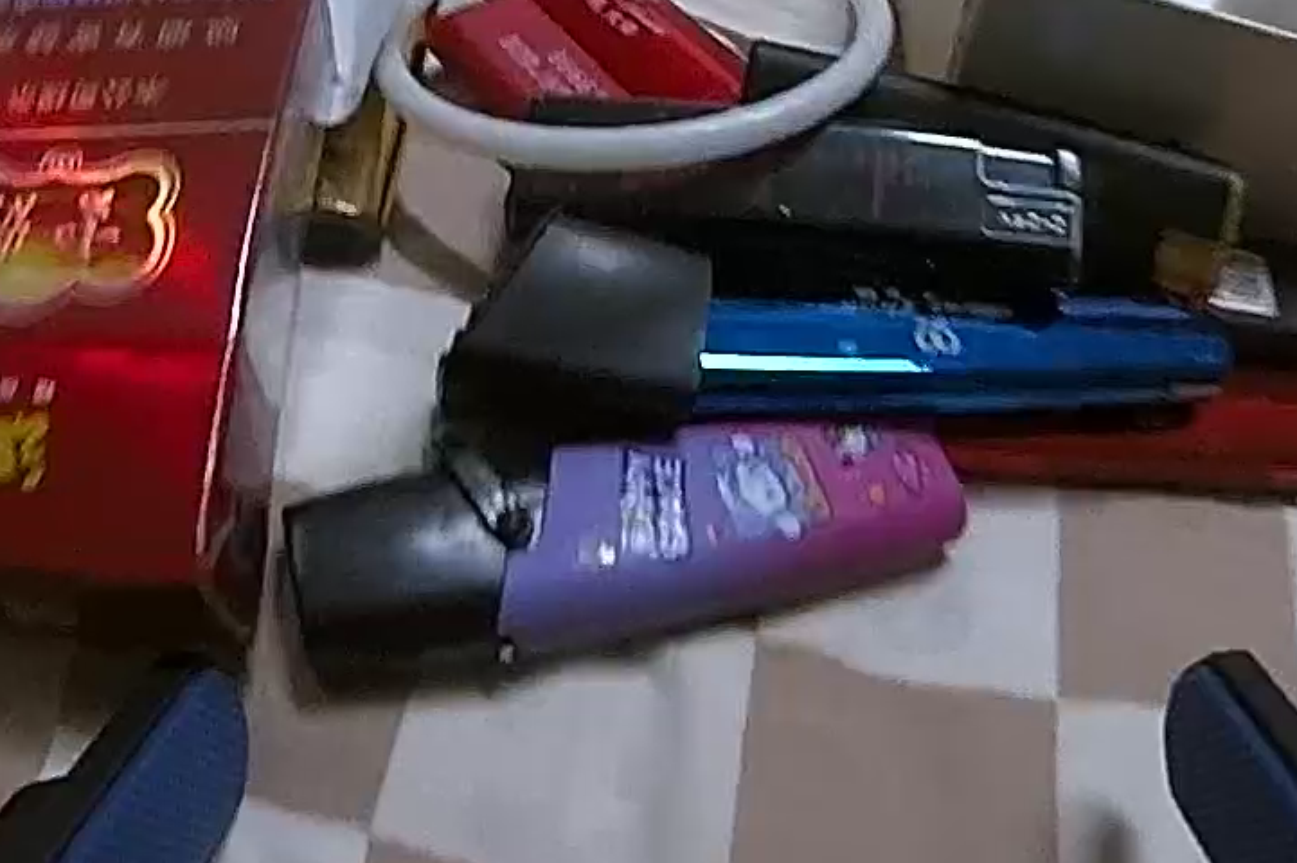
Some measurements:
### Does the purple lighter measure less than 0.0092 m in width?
No.

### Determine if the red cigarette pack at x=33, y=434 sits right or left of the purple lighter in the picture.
Left.

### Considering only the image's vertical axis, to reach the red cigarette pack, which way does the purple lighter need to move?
Up.

